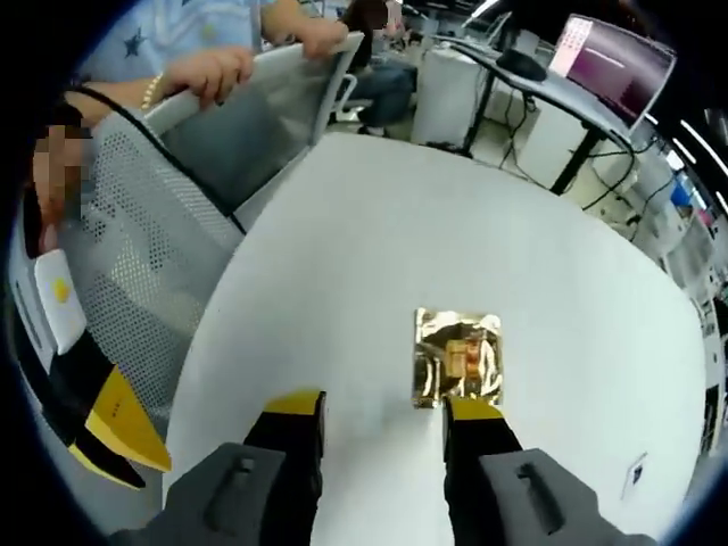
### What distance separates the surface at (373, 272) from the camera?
Approximately 16.6 cm

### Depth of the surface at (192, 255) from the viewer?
Approximately 14.7 cm

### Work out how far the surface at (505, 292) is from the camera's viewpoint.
Approximately 16.7 cm

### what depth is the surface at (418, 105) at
Approximately 121.0 cm

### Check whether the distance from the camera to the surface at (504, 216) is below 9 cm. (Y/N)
N

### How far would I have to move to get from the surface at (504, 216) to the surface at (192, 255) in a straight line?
Approximately 28.0 cm

